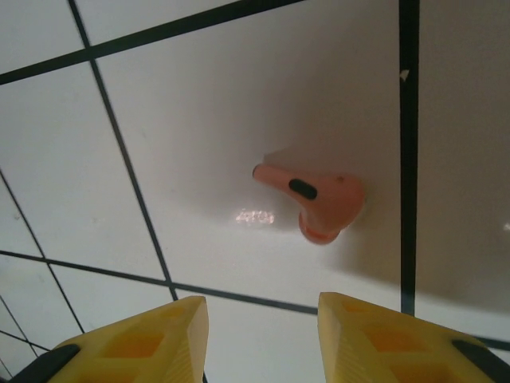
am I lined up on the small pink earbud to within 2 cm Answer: no
